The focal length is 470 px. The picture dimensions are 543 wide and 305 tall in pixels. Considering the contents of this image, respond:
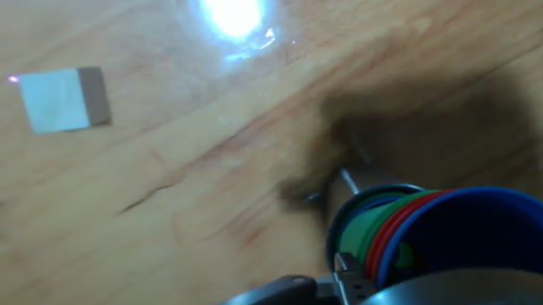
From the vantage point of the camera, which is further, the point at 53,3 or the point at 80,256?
the point at 80,256

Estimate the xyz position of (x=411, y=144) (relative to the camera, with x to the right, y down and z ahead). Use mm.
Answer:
(133, -8, 445)

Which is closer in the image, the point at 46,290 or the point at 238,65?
the point at 238,65

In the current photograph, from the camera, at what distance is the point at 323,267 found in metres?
0.470

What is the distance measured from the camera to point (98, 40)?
42.4cm

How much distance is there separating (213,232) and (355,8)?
24.9cm

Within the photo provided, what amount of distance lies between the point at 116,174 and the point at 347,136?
22.1cm

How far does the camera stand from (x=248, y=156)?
44.7 centimetres

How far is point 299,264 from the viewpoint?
0.469m

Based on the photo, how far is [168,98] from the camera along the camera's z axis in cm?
43.5

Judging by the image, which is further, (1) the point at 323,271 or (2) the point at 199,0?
(1) the point at 323,271

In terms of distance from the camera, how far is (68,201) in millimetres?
453

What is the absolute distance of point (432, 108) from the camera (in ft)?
1.438

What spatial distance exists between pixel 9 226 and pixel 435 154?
16.22 inches

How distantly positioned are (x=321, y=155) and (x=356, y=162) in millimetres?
35

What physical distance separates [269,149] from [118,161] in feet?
0.467

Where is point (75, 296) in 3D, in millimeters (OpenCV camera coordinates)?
(-194, 142, 472)

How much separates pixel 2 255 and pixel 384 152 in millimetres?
381

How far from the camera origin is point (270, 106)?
43.7cm

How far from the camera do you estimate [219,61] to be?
1.406ft

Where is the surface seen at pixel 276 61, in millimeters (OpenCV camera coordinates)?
(5, -82, 429)
